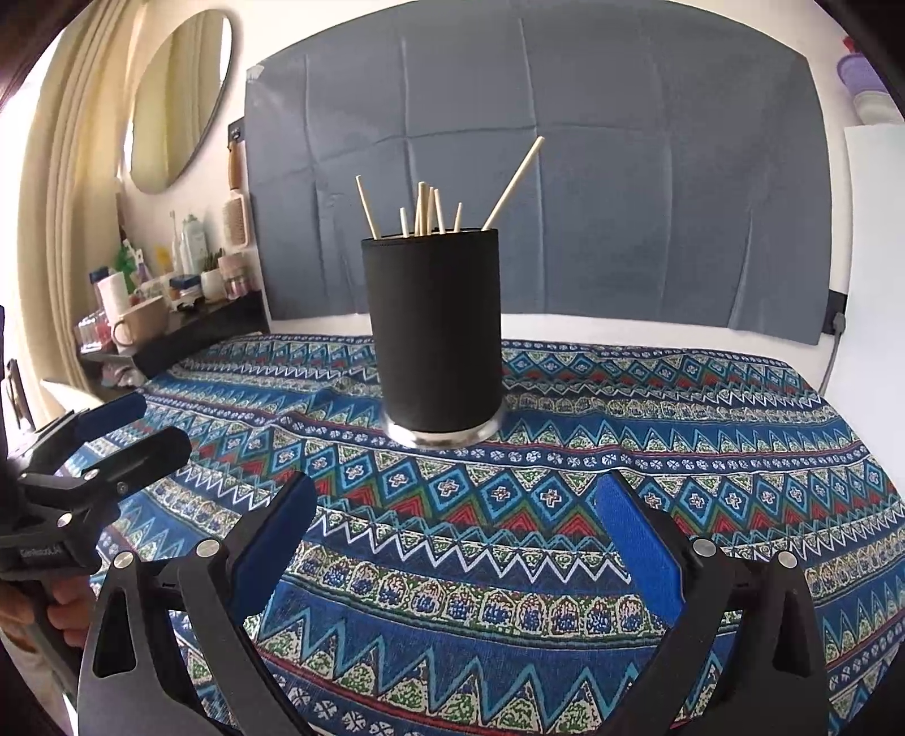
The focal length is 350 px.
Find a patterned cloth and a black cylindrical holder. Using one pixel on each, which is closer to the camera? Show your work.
Patterned cloth: at (453, 591), depth ≈ 16.2 cm
Black cylindrical holder: at (435, 287), depth ≈ 22.9 cm
Depths: 16.2 < 22.9
Closer: patterned cloth
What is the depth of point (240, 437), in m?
0.300
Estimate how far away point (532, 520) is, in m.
0.203
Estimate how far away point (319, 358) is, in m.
0.473
